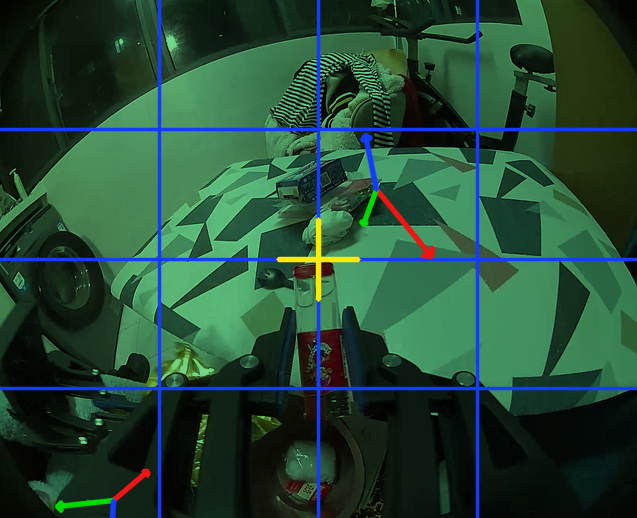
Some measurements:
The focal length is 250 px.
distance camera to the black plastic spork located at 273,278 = 292 millimeters
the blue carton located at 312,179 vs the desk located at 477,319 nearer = the desk
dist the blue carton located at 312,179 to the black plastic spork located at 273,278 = 152 millimeters
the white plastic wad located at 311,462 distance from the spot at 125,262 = 1399 millimeters
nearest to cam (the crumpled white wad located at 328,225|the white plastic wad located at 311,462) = the crumpled white wad
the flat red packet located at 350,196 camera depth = 345 millimeters
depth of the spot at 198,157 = 1059 millimeters
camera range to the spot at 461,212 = 310 millimeters
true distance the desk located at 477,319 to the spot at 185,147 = 1291 millimeters
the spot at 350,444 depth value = 252 millimeters
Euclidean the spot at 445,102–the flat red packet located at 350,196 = 970 millimeters
